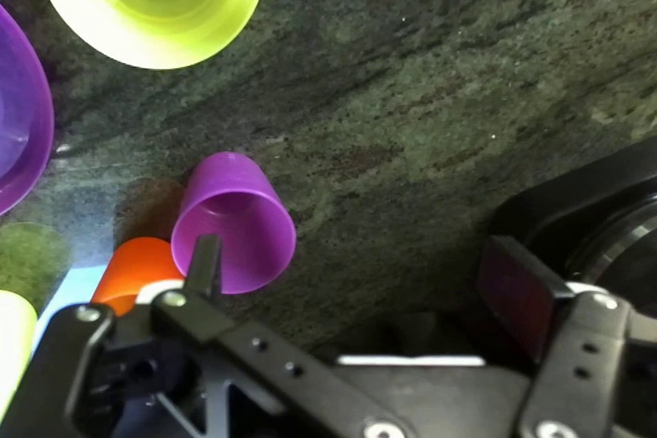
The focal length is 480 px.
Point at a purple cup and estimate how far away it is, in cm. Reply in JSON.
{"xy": [233, 209], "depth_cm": 37.8}
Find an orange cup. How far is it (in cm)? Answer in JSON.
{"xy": [142, 265], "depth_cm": 33.9}
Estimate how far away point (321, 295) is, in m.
0.436
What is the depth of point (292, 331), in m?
0.453
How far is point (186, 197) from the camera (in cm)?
31.3
